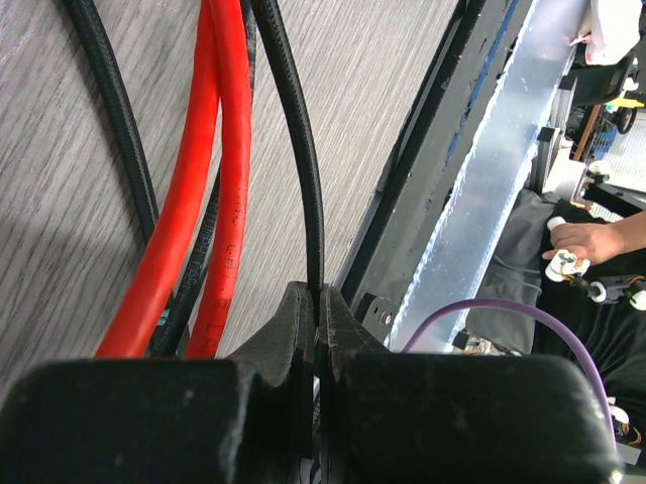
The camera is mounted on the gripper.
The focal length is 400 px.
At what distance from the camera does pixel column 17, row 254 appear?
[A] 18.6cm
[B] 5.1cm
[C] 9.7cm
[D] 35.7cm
[C] 9.7cm
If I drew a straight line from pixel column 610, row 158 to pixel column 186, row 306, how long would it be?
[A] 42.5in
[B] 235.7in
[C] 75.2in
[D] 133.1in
[D] 133.1in
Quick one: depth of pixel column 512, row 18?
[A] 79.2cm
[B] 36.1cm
[B] 36.1cm
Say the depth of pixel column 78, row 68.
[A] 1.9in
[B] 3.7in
[B] 3.7in
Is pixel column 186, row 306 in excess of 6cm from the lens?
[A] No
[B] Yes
[B] Yes
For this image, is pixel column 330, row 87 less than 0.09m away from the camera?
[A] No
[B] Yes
[A] No
